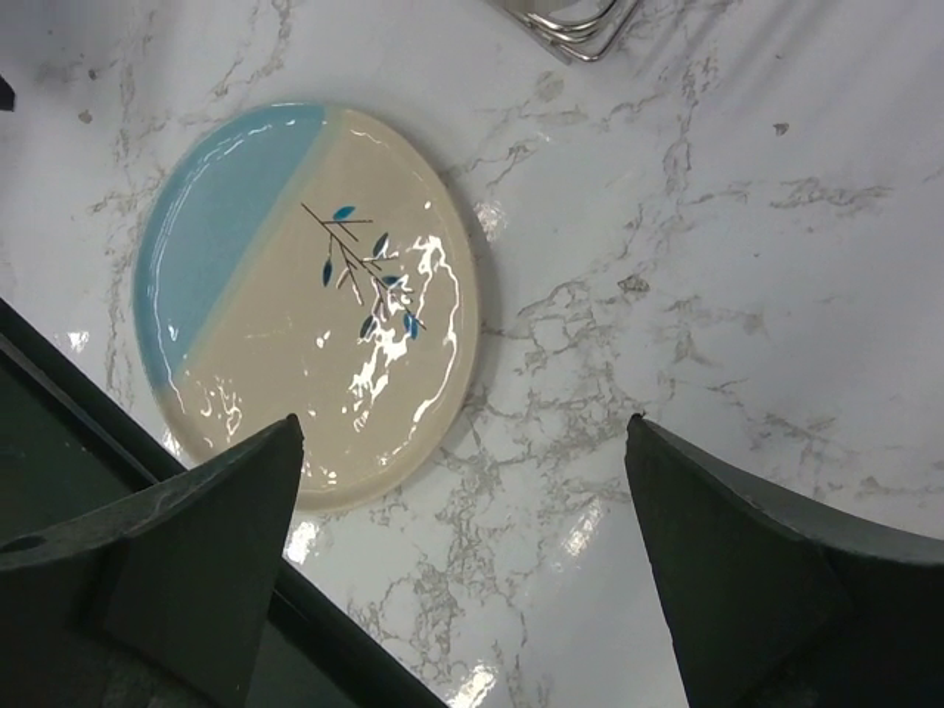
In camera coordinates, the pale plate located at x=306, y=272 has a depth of thirty centimetres.
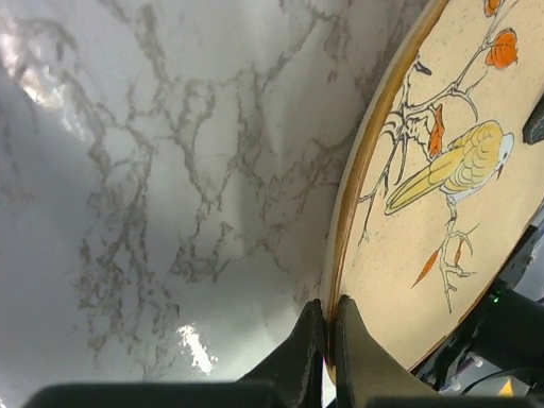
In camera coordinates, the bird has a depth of nineteen centimetres.
